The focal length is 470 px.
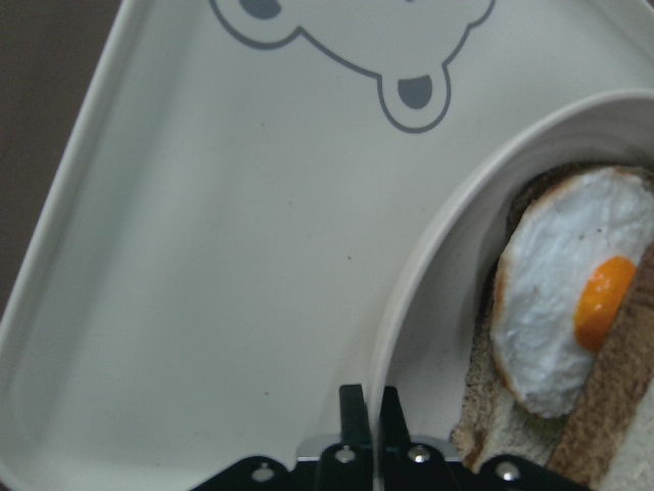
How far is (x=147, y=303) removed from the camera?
14.7 cm

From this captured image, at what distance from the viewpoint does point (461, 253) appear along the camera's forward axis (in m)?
0.161

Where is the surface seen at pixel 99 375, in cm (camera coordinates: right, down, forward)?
(-7.1, 4.0, 14.4)

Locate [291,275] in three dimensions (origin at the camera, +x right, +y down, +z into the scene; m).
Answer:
(-0.014, 0.011, 0.168)

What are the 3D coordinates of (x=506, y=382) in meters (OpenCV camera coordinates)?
(0.060, 0.047, 0.161)

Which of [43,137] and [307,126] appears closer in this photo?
[43,137]

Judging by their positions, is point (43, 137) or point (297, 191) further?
point (297, 191)

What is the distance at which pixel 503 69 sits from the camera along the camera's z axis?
199mm

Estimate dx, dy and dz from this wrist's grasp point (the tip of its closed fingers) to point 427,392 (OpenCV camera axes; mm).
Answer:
(22, -6, 6)

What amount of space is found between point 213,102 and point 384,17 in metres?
0.072

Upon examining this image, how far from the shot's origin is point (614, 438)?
14.0 cm

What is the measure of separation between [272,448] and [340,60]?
14.2 cm

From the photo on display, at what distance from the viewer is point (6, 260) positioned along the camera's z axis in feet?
0.425

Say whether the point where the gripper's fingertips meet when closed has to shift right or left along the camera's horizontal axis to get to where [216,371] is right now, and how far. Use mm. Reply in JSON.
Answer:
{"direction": "left", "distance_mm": 51}

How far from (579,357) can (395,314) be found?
68 mm

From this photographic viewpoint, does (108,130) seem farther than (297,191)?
No

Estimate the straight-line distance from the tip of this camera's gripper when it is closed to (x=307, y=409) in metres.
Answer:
0.027

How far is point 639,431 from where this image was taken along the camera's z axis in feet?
0.479

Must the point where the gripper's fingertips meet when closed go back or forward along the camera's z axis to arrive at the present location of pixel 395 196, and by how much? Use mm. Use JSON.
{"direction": "forward", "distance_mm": 24}

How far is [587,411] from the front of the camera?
0.143 m

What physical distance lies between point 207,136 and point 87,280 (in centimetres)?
5.7

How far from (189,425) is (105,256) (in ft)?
0.205

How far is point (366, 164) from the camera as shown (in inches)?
6.96

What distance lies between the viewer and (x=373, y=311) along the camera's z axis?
0.608ft
